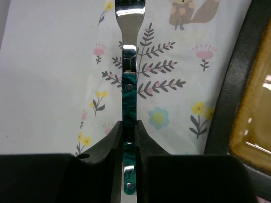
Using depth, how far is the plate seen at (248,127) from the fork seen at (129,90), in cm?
12.5 cm
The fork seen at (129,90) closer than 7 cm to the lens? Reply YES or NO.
NO
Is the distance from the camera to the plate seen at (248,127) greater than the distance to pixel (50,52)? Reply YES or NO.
NO
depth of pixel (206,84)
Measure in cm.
18.3 cm
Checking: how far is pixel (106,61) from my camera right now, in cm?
23.2 cm
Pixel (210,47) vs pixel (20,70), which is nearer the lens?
pixel (210,47)
